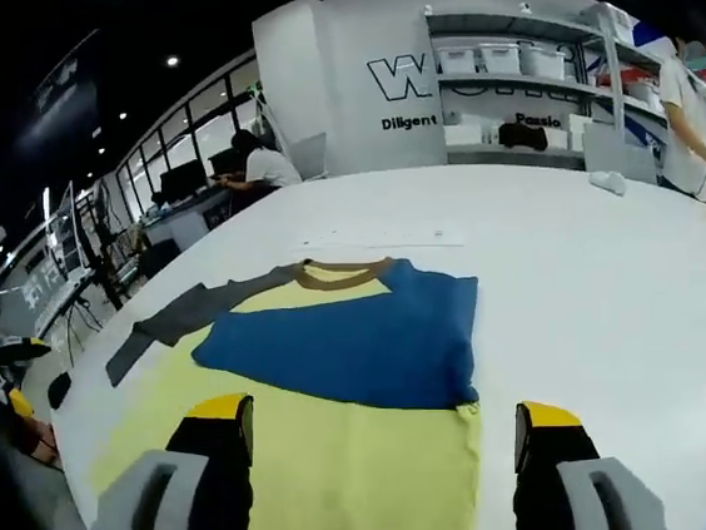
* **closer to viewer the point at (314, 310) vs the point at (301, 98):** The point at (314, 310)
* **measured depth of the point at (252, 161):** 185 cm
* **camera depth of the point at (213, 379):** 23 cm
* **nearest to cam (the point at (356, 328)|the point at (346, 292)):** The point at (356, 328)
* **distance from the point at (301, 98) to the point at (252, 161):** 82 cm
